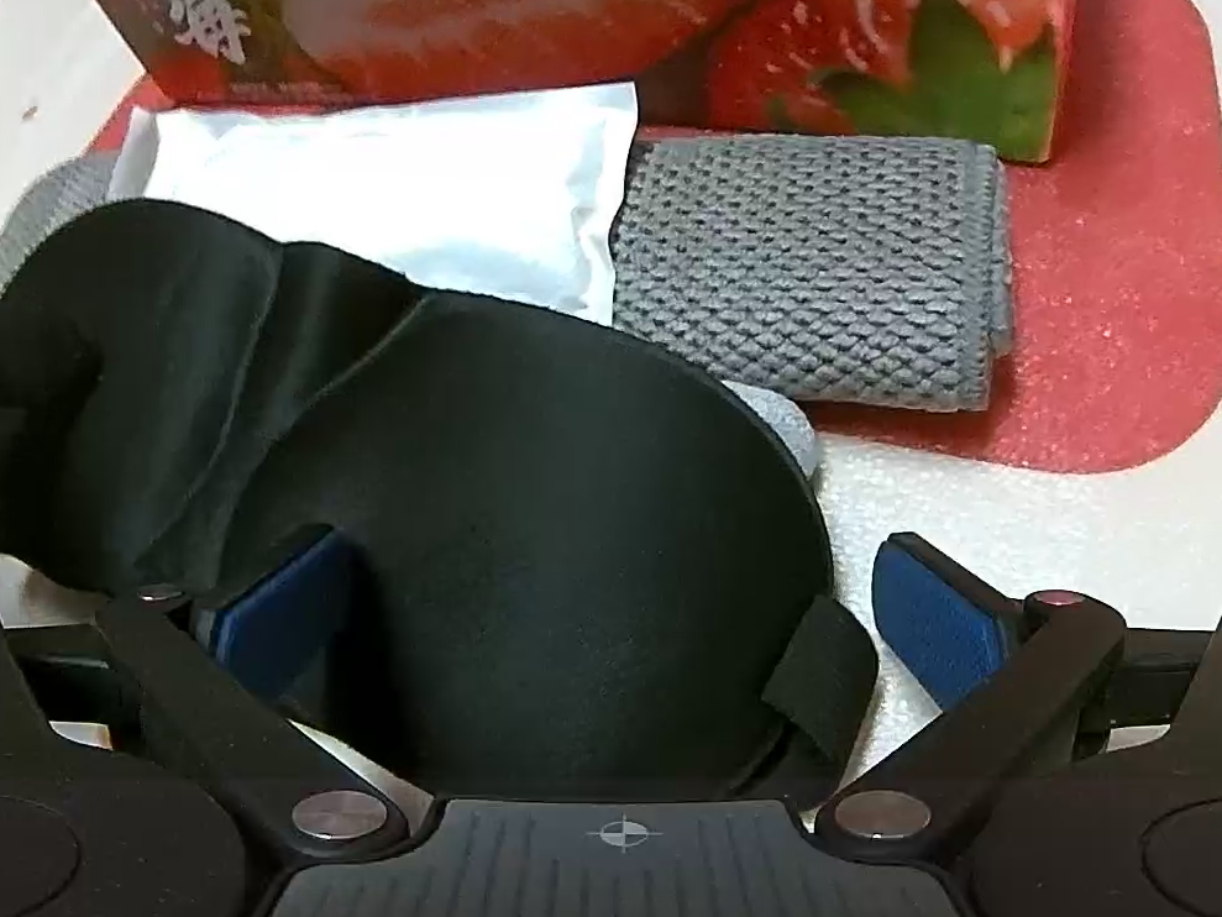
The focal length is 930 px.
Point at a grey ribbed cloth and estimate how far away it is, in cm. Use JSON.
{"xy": [811, 270], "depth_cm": 16.6}
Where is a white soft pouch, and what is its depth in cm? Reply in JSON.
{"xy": [502, 192], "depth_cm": 19.2}
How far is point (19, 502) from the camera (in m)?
0.181
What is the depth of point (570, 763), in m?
0.123
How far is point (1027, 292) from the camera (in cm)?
18.7
